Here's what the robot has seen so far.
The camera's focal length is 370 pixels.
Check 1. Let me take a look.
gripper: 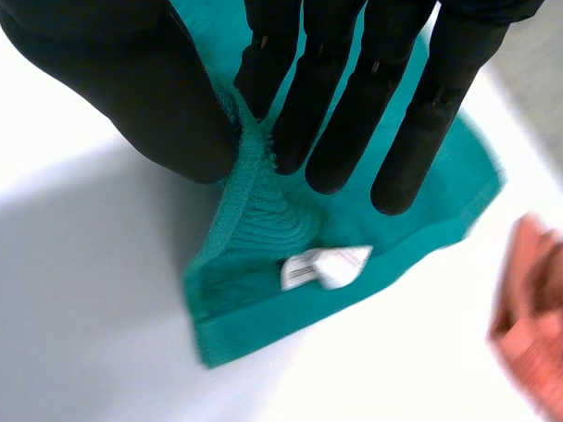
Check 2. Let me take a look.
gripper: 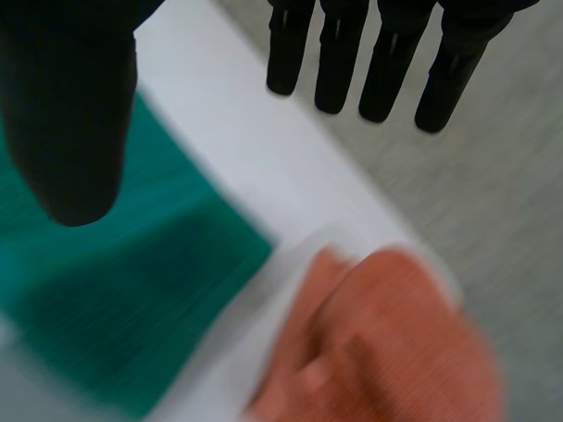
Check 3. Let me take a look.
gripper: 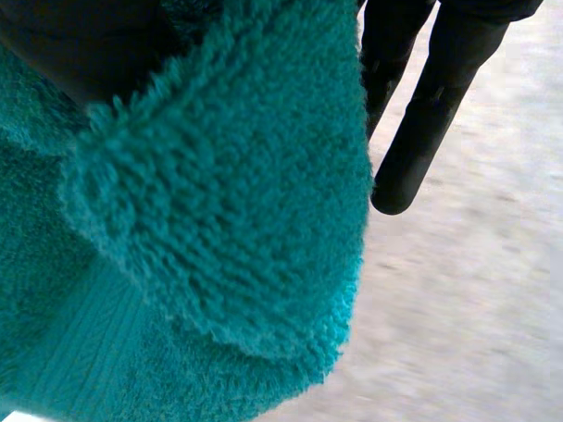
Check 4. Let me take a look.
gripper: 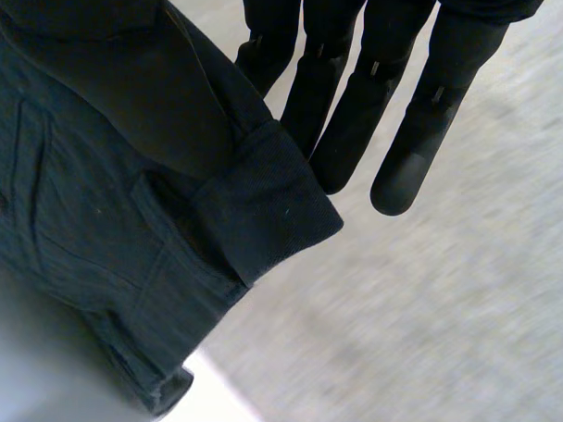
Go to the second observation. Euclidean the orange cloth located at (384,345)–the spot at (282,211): 177 mm.
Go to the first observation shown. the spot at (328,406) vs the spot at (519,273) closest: The spot at (328,406).
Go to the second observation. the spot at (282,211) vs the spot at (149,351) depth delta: 170 mm.
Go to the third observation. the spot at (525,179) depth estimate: 556 mm.
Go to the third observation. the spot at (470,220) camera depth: 535 mm.
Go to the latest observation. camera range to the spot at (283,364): 527 mm.
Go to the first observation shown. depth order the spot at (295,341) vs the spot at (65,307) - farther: The spot at (295,341).
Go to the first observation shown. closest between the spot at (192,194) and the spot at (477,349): The spot at (192,194).
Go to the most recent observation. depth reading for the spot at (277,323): 534 mm.
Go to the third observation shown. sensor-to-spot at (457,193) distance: 546 mm.
